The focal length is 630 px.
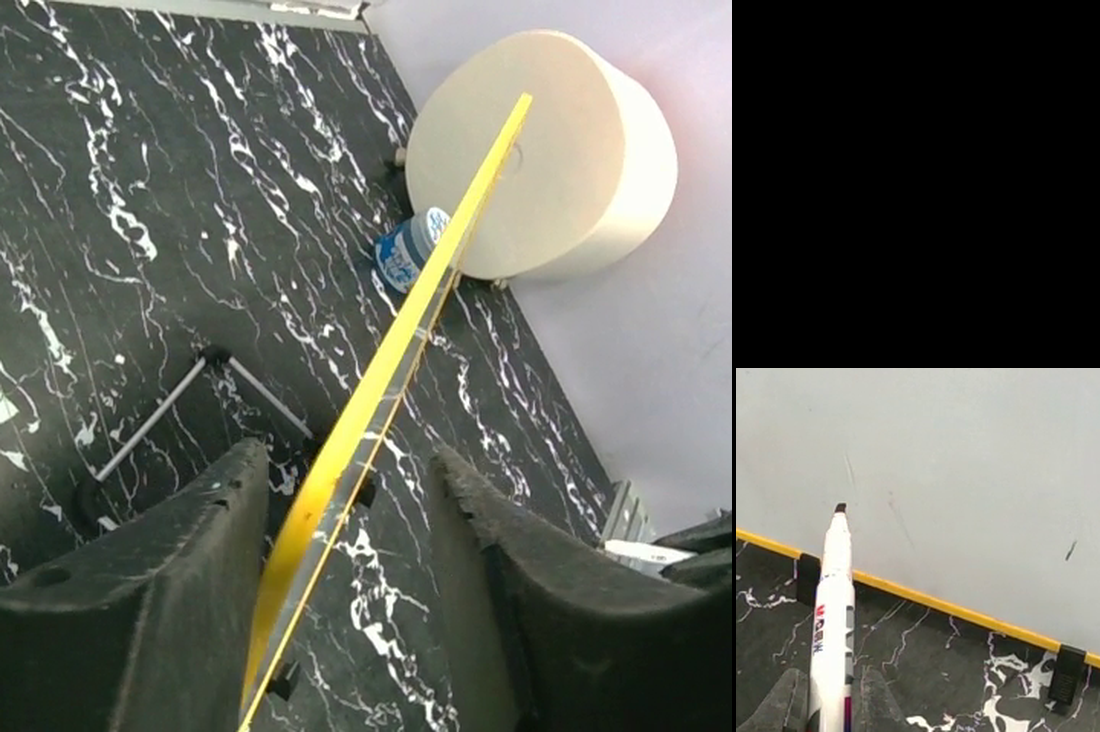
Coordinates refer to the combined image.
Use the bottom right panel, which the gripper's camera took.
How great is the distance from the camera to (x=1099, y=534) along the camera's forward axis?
0.978 ft

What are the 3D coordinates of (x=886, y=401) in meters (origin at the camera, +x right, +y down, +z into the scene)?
(-0.017, -0.074, 0.327)

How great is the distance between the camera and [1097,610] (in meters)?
0.309

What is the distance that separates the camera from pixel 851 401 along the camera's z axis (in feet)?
1.105

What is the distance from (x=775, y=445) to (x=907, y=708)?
17.0 centimetres

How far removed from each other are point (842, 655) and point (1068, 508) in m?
0.186

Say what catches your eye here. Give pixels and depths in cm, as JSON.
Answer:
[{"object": "white marker", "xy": [833, 603], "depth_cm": 15.5}]

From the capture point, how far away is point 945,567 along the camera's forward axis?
34.1 centimetres

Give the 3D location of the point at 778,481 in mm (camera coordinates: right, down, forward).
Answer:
(-84, -40, 376)

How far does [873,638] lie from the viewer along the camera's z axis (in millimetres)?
379

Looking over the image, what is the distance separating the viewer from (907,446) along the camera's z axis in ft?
1.081

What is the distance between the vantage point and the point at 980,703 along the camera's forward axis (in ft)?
1.135

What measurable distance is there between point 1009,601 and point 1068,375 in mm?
113

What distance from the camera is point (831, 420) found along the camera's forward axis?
1.134 feet
